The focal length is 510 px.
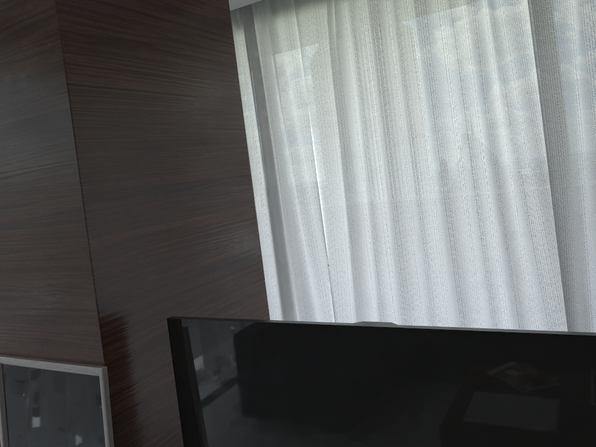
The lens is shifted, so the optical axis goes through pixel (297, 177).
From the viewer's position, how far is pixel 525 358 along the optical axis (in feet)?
3.26

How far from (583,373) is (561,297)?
1380mm

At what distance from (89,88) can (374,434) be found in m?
1.14

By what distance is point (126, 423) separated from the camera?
55.4 inches

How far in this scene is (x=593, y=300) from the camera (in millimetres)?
2129

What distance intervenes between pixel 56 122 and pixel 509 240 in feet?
6.01

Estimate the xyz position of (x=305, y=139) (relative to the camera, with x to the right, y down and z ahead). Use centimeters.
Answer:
(4, -20, 271)

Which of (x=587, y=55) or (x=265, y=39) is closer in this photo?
(x=587, y=55)

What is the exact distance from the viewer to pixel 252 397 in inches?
52.1

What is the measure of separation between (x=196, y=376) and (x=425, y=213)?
4.64 feet

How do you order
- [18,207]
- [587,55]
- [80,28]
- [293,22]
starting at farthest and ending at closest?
[293,22], [587,55], [18,207], [80,28]

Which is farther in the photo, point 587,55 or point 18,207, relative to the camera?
point 587,55

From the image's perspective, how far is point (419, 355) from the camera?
1097 millimetres

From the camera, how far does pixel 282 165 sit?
9.14 feet

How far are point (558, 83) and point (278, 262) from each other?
1.63 meters

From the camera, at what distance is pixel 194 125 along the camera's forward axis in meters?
1.78

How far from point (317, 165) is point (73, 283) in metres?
1.53

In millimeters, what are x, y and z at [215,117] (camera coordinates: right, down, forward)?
(-304, -219, 1887)

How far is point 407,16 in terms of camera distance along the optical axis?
8.04 ft

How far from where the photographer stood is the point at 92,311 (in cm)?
137

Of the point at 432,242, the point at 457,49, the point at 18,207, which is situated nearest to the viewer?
the point at 18,207

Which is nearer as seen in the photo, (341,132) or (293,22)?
(341,132)

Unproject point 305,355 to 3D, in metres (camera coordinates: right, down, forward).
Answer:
(0.02, 0.43, 1.24)
